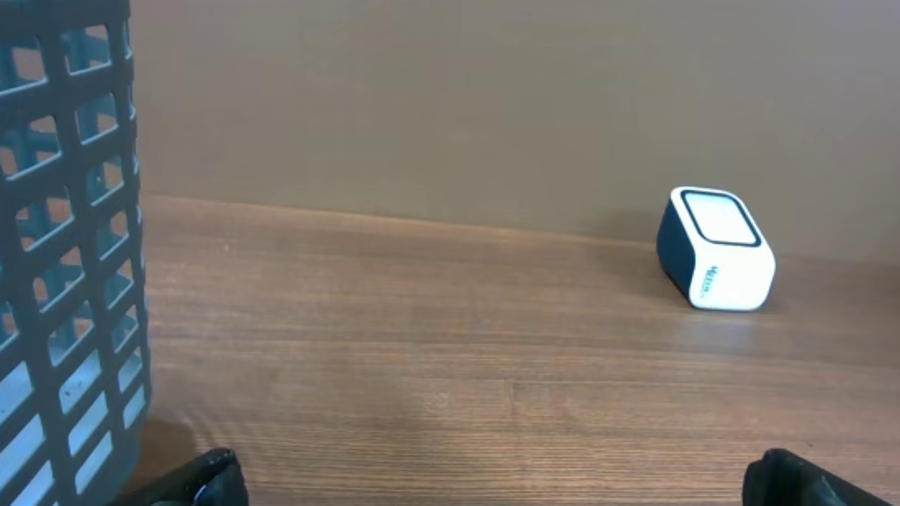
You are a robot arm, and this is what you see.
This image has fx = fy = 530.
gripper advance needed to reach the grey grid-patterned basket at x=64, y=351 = 0.100 meters
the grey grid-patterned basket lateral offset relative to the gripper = 0.169 meters to the left
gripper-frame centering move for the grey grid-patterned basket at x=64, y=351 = 0.169 meters to the left; 0.038 meters down
